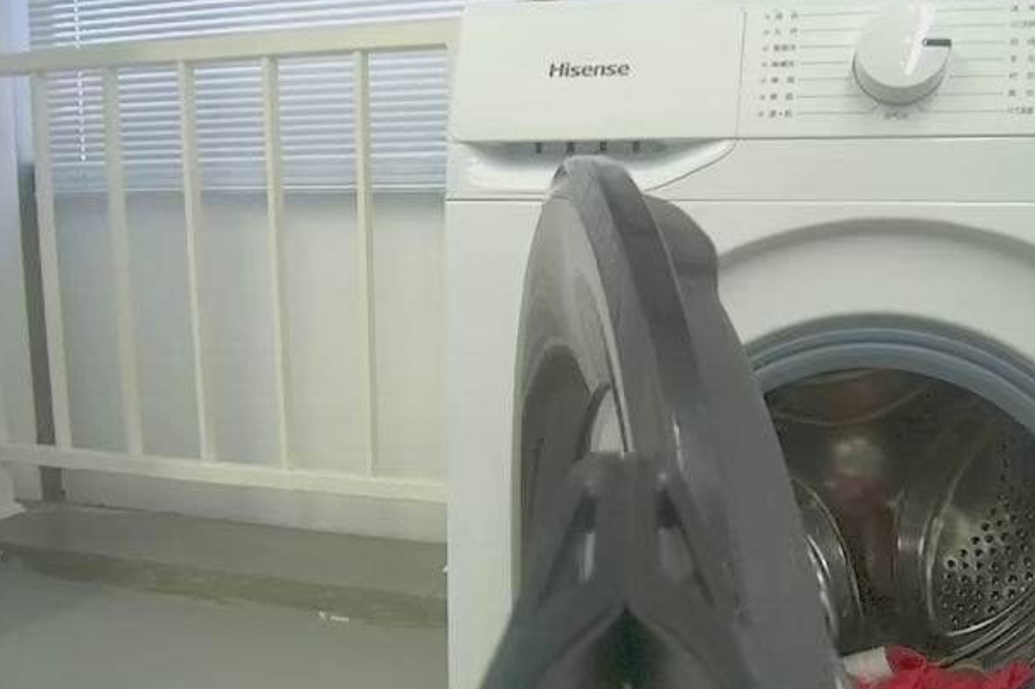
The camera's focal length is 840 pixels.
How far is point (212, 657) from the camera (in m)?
1.496
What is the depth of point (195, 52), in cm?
150.5
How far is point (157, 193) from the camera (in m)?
1.633
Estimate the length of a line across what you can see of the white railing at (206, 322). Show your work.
Actual size ≈ 86.2 cm
Endpoints: (198, 38), (212, 483)
Size in the image = √((212 - 198)² + (483 - 38)²) = 445 px
